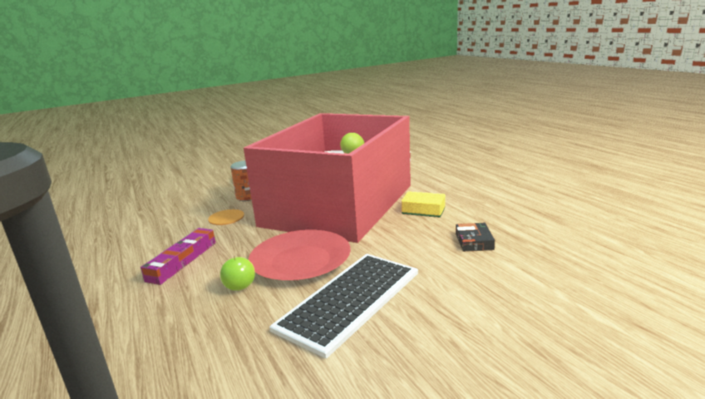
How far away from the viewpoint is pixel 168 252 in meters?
1.053

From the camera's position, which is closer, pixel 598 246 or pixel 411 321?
pixel 411 321

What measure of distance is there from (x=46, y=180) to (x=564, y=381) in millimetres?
690

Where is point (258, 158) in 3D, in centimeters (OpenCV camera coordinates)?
(-23.4, -10.2, 115.1)

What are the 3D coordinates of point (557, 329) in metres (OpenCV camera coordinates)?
(0.345, 0.219, 0.782)

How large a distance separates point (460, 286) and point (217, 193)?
89.7 centimetres

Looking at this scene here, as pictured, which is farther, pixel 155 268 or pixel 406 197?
pixel 406 197

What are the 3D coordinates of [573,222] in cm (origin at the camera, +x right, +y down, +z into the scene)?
(54.4, 5.6, 114.4)

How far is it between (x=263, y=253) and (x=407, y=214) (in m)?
0.404

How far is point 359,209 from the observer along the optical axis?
1.105 meters

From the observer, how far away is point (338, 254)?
3.435ft

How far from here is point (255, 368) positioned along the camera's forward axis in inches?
29.27

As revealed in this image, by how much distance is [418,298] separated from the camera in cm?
89.3

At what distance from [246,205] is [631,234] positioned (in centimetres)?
101.3

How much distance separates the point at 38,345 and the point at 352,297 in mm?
573

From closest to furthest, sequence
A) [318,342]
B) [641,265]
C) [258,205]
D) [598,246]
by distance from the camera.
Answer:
[318,342] → [641,265] → [598,246] → [258,205]

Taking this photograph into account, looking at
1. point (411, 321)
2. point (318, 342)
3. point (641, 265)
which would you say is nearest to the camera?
point (318, 342)

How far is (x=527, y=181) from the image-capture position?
141.6 centimetres

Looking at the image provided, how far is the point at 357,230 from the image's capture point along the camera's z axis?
3.626ft

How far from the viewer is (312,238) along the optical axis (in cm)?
113.1

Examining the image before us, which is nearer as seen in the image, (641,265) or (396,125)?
(641,265)

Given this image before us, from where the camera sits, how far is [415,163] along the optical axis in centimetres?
165.2

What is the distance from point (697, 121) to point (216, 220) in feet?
6.347
